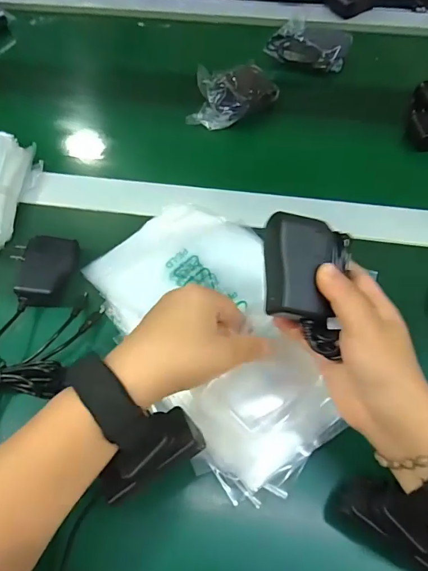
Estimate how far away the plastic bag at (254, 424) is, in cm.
33.7
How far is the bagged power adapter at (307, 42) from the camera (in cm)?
62.7
